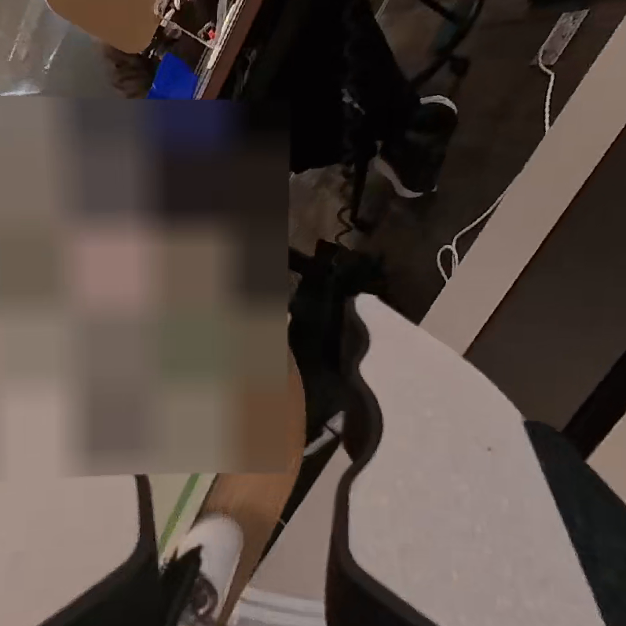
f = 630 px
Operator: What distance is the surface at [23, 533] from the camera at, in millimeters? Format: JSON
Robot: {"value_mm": 70}
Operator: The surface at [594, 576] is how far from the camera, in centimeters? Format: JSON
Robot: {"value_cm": 7.3}
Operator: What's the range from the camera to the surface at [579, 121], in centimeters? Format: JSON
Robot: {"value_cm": 39.7}
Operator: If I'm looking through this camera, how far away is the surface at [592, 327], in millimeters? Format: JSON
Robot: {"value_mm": 317}
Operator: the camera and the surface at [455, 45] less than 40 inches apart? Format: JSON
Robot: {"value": false}
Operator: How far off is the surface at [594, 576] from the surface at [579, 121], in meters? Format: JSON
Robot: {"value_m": 0.372}
